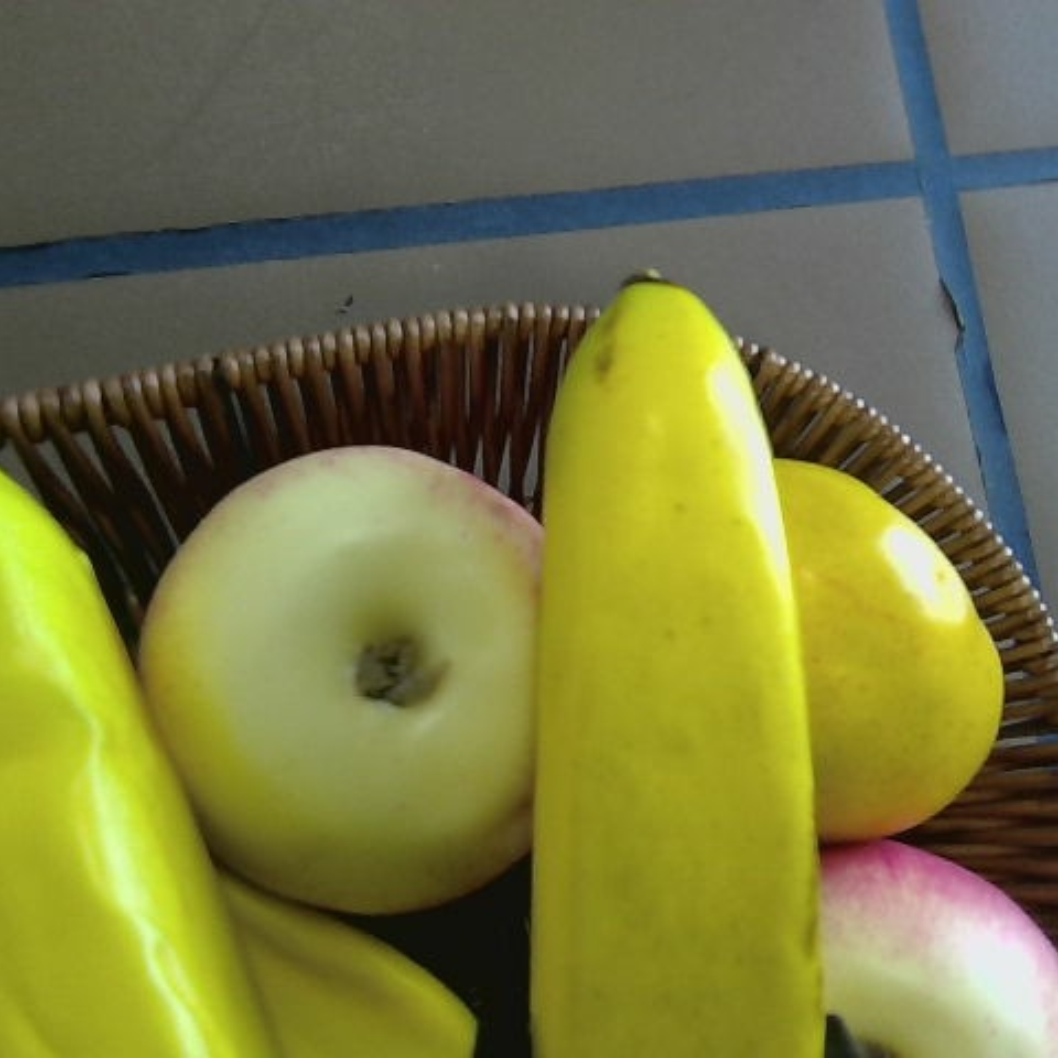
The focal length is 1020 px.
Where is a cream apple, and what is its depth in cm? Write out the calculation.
Location: (336, 651)
Edge pixels: (329, 906), (345, 448)
Size in the image = √((345 − 329)² + (906 − 448)²) = 458 px
Physical size ≈ 6.9 cm
Depth = focal length × physical size ÷ size in the image = 1020 × 6.9 ÷ 458 = 15.4 cm
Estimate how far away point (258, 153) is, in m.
0.240
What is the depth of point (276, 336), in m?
0.235
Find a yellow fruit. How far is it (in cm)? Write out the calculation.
Location: (904, 677)
Edge pixels: (879, 493), (919, 821)
Size in the image = √((919 − 879)² + (821 − 493)²) = 330 px
Physical size ≈ 5.7 cm
Depth = focal length × physical size ÷ size in the image = 1020 × 5.7 ÷ 330 = 17.6 cm
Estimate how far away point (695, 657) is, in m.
0.117
